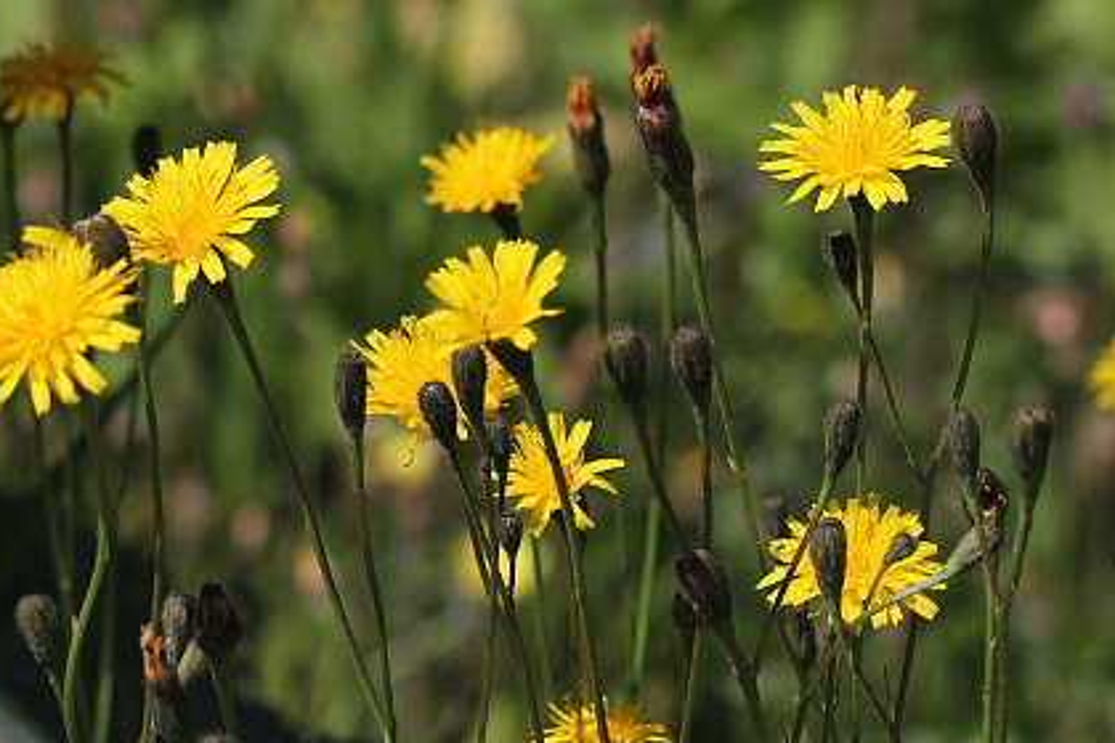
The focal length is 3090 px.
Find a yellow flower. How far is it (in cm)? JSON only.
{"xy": [43, 325], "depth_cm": 37.1}
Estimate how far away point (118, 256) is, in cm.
37.3
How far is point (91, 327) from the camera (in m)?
0.365
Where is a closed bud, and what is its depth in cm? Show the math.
Position in the image: (665, 136)
Endpoints: (646, 70), (683, 210)
Span in the image = √((683 - 646)² + (210 - 70)²) = 145 px
Physical span ≈ 1.9 cm
Distance = focal length × physical span / span in the image = 3090 × 1.9 / 145 = 40.5 cm
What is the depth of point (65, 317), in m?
0.369
